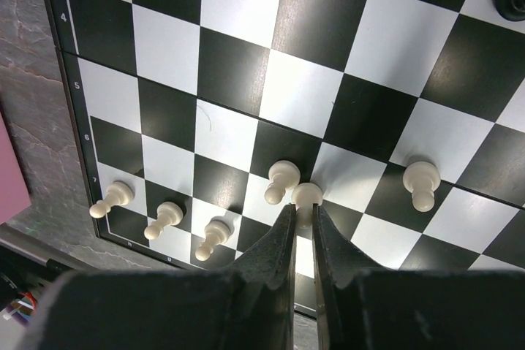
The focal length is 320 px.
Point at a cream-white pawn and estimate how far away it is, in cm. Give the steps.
Pixel: (169, 210)
Edges: (144, 230), (179, 207)
Apparent size = sqrt((179 - 144)^2 + (230 - 207)^2) = 42 px
Actual size ≈ 2.3 cm
Distance from the camera = focal length * actual size / apparent size = 320 * 2.3 / 42 = 17.5 cm
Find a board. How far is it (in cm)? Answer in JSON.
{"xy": [352, 87], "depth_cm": 12.9}
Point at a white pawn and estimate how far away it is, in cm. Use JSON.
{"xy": [119, 193], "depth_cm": 19.0}
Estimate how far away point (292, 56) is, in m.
0.128
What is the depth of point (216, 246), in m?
0.204
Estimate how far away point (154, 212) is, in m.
0.201
